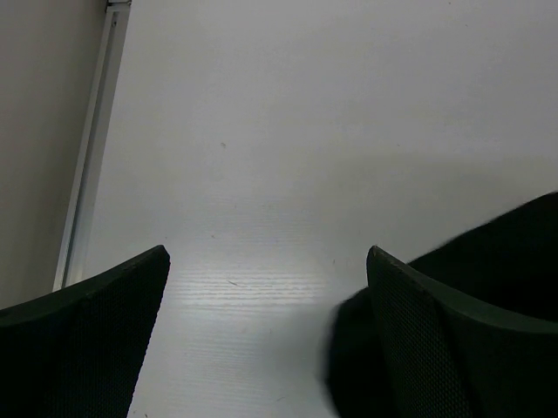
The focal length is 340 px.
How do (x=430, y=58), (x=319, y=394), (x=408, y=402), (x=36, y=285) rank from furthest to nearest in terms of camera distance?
1. (x=430, y=58)
2. (x=36, y=285)
3. (x=319, y=394)
4. (x=408, y=402)

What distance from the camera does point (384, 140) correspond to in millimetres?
418

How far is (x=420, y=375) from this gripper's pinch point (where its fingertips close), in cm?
7.8

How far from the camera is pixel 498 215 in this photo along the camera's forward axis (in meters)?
0.385

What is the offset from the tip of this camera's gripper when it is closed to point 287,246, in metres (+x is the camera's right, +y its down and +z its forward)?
(0.015, 0.022, 0.239)

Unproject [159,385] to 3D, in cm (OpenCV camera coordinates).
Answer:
(-12.5, 18.1, 35.4)

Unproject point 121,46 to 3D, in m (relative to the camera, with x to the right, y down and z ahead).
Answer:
(-0.231, -0.244, 0.498)

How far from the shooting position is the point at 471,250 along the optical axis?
1.212ft

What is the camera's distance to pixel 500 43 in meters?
0.447

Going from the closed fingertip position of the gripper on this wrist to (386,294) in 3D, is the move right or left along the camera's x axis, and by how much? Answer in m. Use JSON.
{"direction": "right", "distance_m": 0.043}

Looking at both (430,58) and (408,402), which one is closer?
(408,402)

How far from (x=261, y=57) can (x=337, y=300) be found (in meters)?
0.330

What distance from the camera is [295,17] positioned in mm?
478

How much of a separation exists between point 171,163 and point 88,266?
155 mm

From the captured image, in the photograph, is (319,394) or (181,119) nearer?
(319,394)

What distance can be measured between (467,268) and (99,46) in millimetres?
584

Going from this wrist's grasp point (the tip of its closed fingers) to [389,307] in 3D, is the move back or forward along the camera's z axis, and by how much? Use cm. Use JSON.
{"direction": "back", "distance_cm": 3.4}

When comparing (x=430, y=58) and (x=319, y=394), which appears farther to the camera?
(x=430, y=58)

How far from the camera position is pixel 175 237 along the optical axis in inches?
15.69

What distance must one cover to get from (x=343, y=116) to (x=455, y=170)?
0.490 feet

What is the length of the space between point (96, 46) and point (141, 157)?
0.218 meters

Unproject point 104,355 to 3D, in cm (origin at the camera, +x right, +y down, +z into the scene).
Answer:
(-4.9, 4.0, 9.5)

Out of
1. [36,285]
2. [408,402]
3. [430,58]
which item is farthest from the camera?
[430,58]

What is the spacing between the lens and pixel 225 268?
1.264ft

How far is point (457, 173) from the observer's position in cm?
40.1

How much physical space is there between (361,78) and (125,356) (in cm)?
43.1

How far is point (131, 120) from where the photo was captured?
17.58 inches
